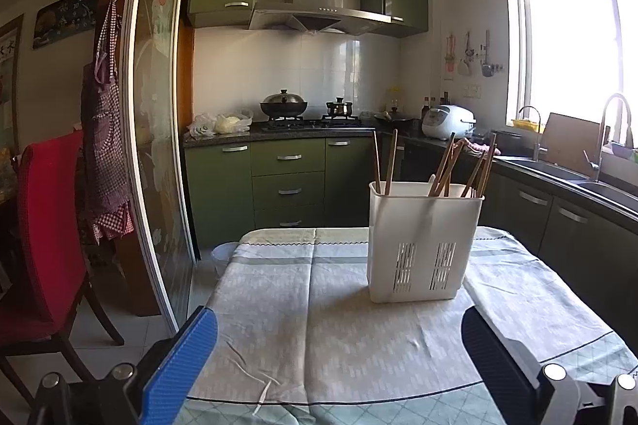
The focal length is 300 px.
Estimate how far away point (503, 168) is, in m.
1.041
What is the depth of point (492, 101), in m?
1.620
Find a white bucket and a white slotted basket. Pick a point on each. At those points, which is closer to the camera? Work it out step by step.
White bucket: pixel (218, 254), depth ≈ 157.3 cm
White slotted basket: pixel (420, 236), depth ≈ 36.1 cm
Depths: 36.1 < 157.3
Closer to the camera: white slotted basket
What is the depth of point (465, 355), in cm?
30.9
